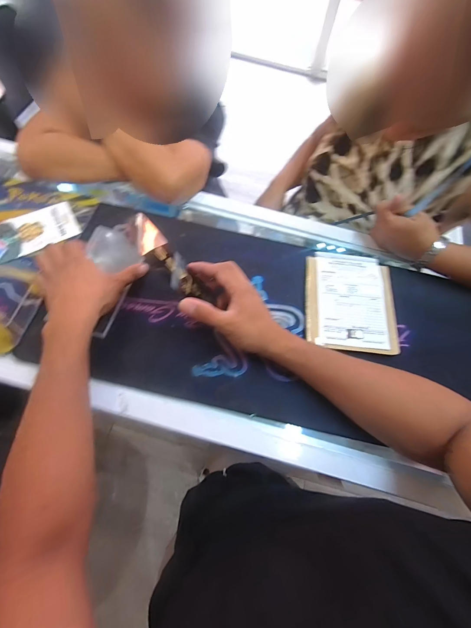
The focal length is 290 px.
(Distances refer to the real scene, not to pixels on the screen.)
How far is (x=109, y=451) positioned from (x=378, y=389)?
126.0 cm

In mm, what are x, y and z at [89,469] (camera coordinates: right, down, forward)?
(-160, 170, 317)

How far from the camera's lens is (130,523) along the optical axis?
1203 mm

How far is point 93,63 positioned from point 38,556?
63.0cm

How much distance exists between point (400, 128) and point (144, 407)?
2.133 feet

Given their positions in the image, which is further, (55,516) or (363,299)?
(363,299)

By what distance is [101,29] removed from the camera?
0.436m

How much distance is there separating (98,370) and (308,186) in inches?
23.43

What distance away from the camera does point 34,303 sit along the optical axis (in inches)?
16.69

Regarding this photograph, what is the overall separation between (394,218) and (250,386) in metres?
0.349

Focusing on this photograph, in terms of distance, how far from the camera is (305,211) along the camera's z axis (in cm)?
68.4

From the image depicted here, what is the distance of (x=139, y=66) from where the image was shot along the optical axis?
0.488m

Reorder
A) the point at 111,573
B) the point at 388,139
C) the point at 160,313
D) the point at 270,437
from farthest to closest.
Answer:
the point at 111,573, the point at 388,139, the point at 160,313, the point at 270,437

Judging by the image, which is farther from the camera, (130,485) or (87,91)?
(130,485)

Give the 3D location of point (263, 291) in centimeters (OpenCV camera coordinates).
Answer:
(4.5, -3.7, 47.0)

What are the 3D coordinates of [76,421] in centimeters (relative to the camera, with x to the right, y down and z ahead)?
(-17.2, 11.6, 31.3)

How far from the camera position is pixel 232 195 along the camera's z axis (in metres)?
2.051

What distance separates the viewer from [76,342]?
13.14 inches

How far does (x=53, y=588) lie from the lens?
22.9 cm

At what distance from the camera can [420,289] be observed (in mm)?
482

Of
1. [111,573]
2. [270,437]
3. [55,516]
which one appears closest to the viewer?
[55,516]

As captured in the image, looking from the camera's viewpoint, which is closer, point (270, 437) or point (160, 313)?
point (270, 437)

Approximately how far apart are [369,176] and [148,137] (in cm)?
43.0
